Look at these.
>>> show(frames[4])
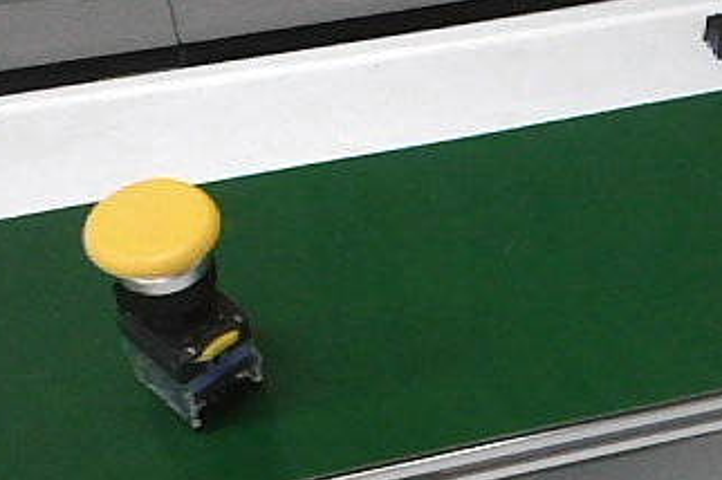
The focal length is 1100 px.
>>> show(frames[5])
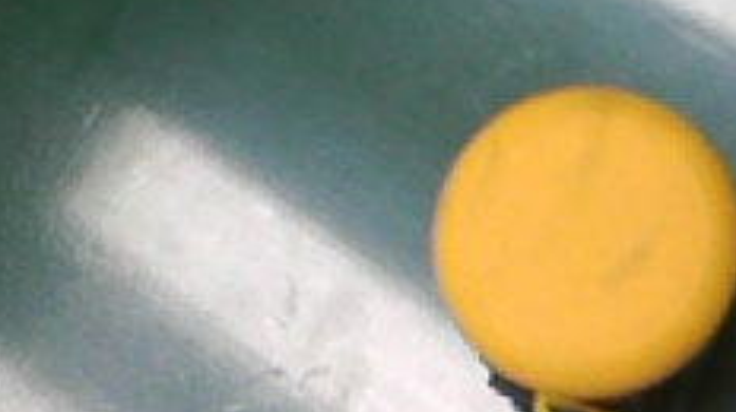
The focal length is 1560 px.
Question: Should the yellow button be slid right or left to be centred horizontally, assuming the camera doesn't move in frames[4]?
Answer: Right.

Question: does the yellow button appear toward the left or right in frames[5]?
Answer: Right.

